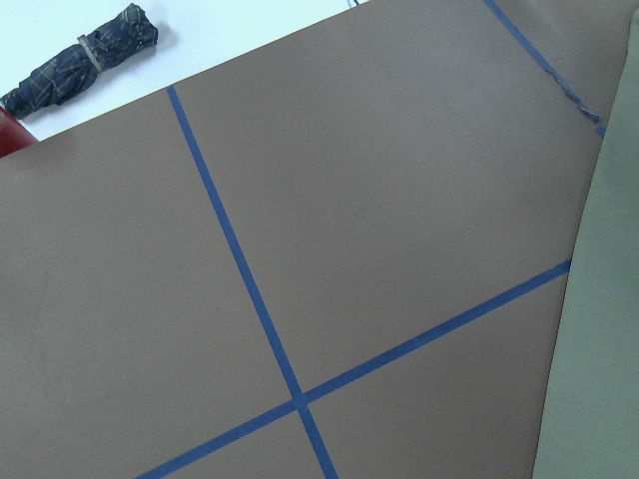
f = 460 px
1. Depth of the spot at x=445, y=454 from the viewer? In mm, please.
392 mm
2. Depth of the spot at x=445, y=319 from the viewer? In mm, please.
434 mm
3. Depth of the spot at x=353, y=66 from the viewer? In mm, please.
556 mm
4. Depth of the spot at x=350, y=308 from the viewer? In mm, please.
446 mm
